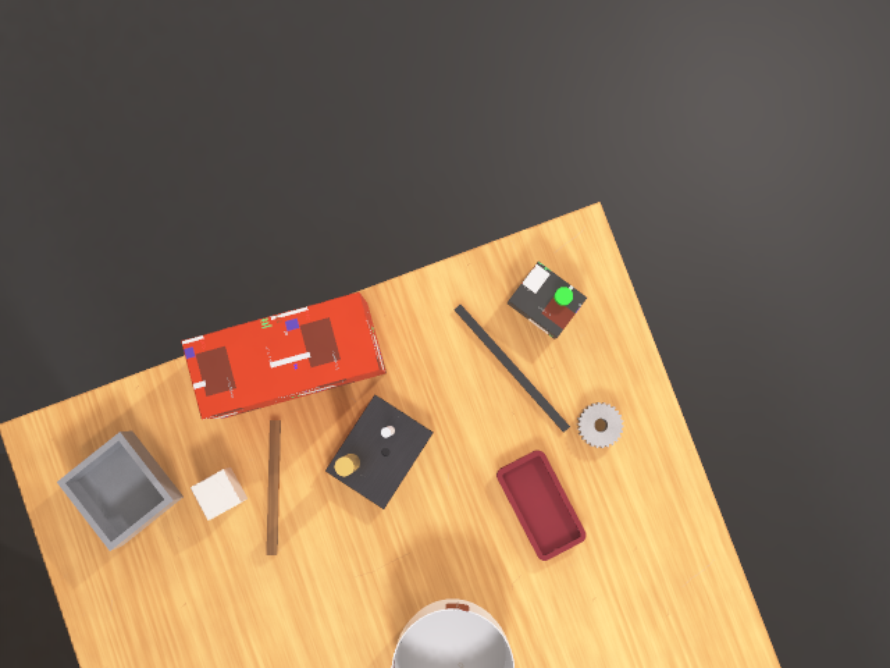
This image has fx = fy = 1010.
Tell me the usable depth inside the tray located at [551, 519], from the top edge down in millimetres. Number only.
8
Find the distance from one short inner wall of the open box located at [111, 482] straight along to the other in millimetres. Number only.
72
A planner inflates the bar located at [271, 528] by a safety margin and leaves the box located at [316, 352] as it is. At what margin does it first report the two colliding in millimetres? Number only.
14
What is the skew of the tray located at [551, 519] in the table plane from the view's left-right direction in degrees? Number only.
63
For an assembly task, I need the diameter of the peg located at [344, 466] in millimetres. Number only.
18
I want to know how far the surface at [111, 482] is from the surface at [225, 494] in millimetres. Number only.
124
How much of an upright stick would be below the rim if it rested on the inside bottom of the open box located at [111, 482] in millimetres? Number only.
33
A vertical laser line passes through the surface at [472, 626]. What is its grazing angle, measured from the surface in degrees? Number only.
90
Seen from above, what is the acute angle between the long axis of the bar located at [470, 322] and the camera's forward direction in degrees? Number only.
42
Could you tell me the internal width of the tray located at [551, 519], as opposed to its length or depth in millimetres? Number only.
43
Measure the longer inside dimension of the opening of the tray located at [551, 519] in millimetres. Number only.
90
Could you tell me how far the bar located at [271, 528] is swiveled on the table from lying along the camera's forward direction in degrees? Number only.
1
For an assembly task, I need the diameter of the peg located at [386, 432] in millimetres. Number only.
9
